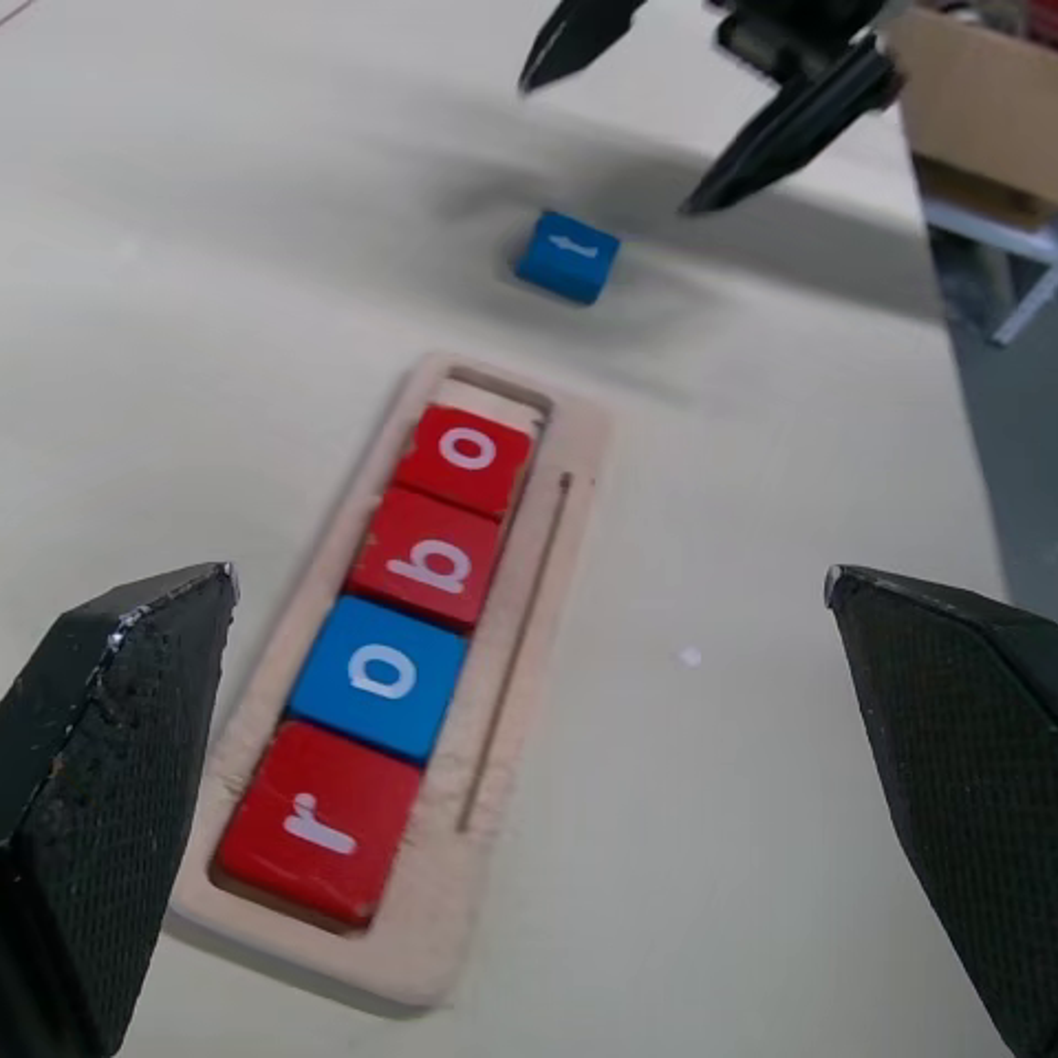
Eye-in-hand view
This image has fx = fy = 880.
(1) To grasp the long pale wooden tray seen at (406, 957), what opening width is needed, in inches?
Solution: 2.4 in.
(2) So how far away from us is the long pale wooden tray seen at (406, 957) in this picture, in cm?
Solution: 16.0 cm.
